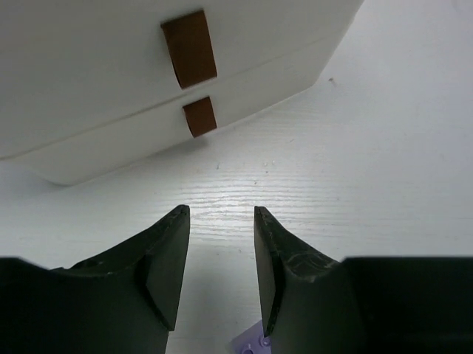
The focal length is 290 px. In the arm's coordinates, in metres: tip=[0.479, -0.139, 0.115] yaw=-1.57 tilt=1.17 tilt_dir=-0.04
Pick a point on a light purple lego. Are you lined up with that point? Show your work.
Light purple lego: at (250, 342)
Spot straight below the gripper: (215, 232)
Offset right in the image: about 0.026 m
Offset up in the image: about -0.080 m
Image right, in the arm's axes = (cos(yaw), sin(yaw)) = (cos(-1.57), sin(-1.57)) = (0.001, -1.000)
Image up, in the arm's axes = (-sin(yaw), cos(yaw)) = (1.000, 0.001)
Move = offset right * image right + offset up * image up = 0.026 * (0.001, -1.000) + (-0.080) * (1.000, 0.001) = (-0.080, -0.026) m
New position = tip + move = (0.479, -0.139) + (-0.080, -0.026) = (0.399, -0.165) m
Distance to move = sqrt((-0.080)^2 + (-0.026)^2) = 0.084 m
Lined up (within 0.02 m)? 0.084 >= 0.02, so no
